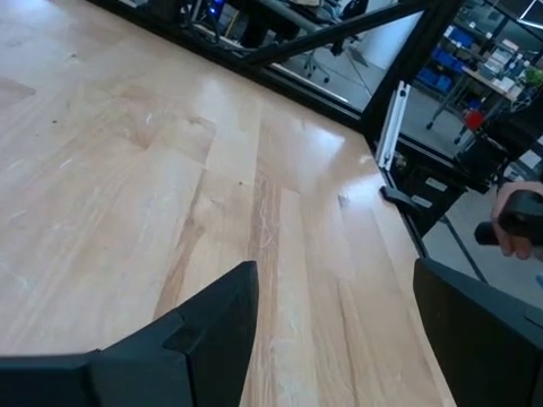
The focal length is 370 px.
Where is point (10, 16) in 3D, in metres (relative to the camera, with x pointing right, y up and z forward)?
(-0.255, 0.184, 0.380)

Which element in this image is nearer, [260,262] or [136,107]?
[260,262]

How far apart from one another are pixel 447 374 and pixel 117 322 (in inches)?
5.95

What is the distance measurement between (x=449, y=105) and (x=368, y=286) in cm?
464.4

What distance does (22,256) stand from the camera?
0.615 ft

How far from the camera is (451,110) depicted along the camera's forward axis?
4.246m

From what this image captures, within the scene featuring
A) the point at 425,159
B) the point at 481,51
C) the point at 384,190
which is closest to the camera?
the point at 384,190

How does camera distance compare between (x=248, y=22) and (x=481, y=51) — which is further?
(x=481, y=51)

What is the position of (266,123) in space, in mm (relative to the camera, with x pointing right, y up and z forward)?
(-5, 99, 458)

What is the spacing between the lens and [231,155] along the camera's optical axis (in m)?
0.357

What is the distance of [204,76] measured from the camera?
0.491 metres

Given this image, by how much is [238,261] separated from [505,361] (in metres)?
0.196

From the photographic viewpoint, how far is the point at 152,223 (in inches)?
9.51

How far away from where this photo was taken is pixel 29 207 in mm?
212

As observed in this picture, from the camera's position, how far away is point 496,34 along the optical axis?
4.055 m

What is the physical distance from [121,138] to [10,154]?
3.10 inches

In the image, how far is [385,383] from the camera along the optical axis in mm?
217

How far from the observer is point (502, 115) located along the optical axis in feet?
1.955

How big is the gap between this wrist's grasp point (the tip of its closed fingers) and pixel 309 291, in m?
0.151

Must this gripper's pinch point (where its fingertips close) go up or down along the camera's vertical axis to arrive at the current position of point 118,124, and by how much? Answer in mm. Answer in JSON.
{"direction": "up", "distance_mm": 85}

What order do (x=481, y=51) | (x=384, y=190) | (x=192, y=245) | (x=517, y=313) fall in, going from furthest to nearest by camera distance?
1. (x=481, y=51)
2. (x=384, y=190)
3. (x=192, y=245)
4. (x=517, y=313)

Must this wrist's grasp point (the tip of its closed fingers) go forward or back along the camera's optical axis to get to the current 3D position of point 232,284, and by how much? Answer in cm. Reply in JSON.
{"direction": "back", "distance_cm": 2.0}

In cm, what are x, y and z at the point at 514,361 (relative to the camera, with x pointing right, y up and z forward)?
(4.2, -2.7, 6.0)

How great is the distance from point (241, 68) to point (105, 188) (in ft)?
1.207

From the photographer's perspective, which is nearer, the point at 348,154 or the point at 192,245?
the point at 192,245

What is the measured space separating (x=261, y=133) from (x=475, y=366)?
37.6 cm

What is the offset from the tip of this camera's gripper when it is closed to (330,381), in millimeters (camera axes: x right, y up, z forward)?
(15, -80, 94)
